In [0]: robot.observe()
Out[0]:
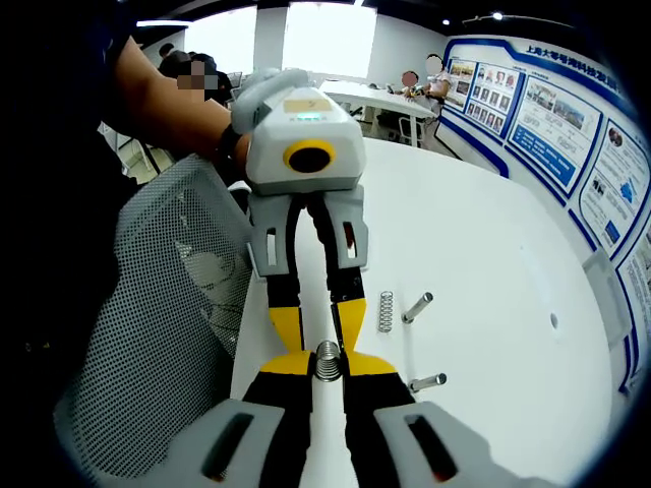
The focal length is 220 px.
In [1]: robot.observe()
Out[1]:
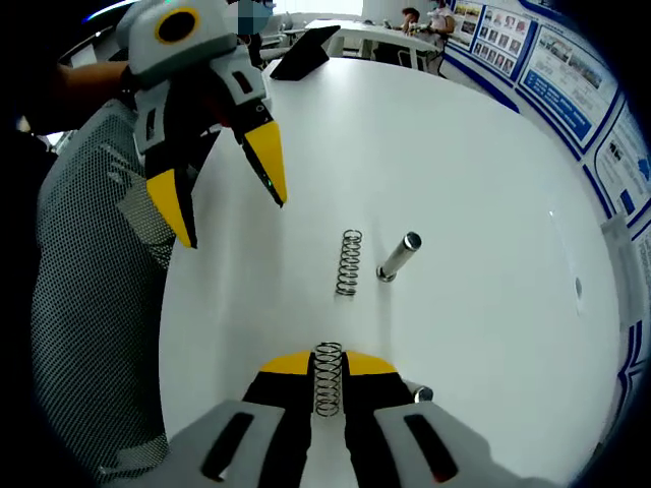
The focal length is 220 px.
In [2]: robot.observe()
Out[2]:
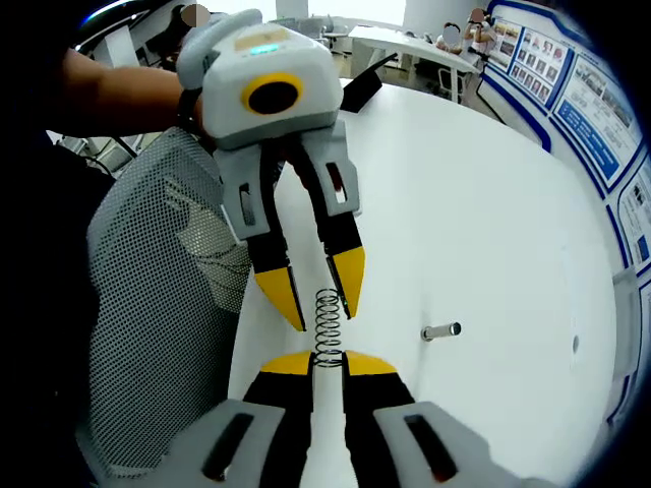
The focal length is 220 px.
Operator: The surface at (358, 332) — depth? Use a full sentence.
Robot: The photo places the surface at (358, 332) at a depth of 20.5 cm.
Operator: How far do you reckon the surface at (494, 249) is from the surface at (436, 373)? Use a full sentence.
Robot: The distance from the surface at (494, 249) to the surface at (436, 373) is 19.4 cm.
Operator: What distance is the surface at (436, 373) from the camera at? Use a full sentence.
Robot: In this image, the depth of the surface at (436, 373) is roughly 18.3 cm.
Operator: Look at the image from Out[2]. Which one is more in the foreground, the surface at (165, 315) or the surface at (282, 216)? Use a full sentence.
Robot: Depth-wise, of the surface at (165, 315) and the surface at (282, 216), the nearer is the surface at (165, 315).
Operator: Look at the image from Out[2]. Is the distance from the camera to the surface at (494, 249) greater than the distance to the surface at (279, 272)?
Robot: Yes.
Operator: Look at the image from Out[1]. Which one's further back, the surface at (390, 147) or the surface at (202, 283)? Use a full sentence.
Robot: Comparing the surface at (202, 283) and the surface at (390, 147), the more distant object is the surface at (390, 147).
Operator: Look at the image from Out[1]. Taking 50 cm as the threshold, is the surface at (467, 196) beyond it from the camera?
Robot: No.
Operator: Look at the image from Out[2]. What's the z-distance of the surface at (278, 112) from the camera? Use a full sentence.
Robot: The range from the camera to the surface at (278, 112) is 8.9 cm.
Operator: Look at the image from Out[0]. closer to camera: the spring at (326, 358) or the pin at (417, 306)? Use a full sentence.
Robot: Of the spring at (326, 358) and the pin at (417, 306), nearest the camera position is the spring.
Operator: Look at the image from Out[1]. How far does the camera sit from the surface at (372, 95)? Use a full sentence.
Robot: The photo places the surface at (372, 95) at a depth of 31.3 cm.
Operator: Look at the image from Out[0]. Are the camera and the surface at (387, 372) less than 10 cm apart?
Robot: Yes.
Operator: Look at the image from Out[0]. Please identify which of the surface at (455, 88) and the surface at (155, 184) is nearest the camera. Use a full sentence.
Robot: Of the two, the surface at (455, 88) and the surface at (155, 184), the one nearest the camera is the surface at (155, 184).
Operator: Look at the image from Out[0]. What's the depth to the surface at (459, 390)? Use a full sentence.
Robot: Measured from the camera, the surface at (459, 390) is 18.6 cm away.
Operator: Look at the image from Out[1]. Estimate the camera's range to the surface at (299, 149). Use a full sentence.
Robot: The surface at (299, 149) lies at roughly 23.3 cm from the camera.
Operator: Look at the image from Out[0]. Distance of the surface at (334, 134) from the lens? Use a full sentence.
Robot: The distance between the lens and the surface at (334, 134) is 9.8 cm.
